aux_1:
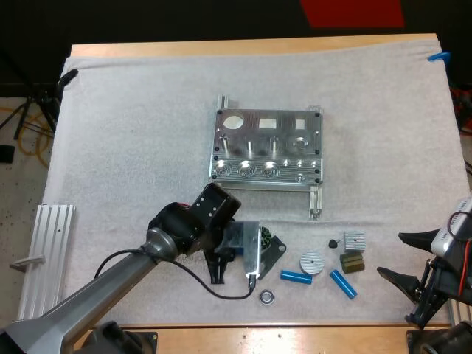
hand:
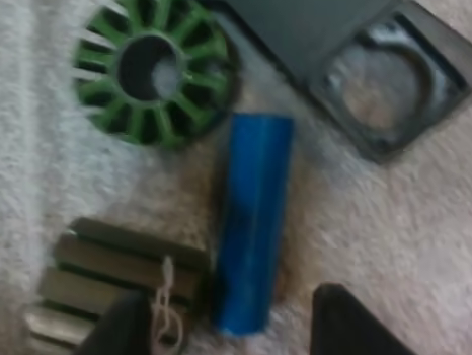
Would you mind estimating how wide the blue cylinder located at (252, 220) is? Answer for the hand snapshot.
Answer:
16 millimeters
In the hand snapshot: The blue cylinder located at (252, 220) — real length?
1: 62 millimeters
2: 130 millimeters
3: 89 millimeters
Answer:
1
